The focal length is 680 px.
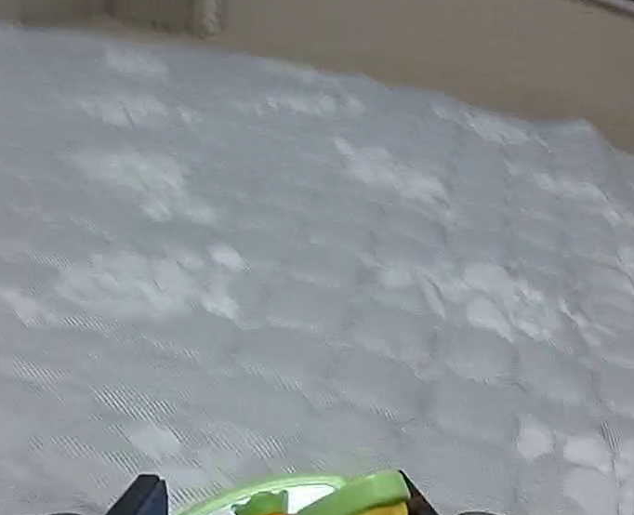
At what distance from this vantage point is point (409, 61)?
6.733 ft

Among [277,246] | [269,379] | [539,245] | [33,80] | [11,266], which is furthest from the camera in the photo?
[33,80]

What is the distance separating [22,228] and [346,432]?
36.6cm

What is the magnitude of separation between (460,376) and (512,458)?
9.1cm

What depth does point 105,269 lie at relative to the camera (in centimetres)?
56.8

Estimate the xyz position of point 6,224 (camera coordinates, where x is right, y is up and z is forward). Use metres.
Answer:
(-0.292, 0.036, 0.610)

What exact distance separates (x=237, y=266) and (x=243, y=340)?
0.353 feet

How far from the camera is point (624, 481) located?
432 millimetres

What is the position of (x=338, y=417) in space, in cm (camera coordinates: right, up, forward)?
(1.5, -10.6, 45.4)

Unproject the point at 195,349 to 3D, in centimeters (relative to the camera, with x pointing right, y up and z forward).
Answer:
(-8.7, -6.6, 49.2)

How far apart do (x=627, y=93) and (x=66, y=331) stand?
74.93 inches

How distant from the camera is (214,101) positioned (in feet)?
3.314

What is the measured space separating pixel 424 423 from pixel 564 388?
5.45 inches

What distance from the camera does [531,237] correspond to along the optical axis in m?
0.759

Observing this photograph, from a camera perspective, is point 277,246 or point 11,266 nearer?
point 11,266

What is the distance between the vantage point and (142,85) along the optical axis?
1.043m

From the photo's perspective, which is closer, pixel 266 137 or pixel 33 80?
pixel 266 137

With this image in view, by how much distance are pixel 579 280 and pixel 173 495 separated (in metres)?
0.490

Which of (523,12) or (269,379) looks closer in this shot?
(269,379)

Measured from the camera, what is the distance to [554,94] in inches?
77.93

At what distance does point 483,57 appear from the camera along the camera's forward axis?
6.541 feet

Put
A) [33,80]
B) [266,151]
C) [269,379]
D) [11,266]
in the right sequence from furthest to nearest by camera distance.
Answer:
[33,80] > [266,151] > [11,266] > [269,379]

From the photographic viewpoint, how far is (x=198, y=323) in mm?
521
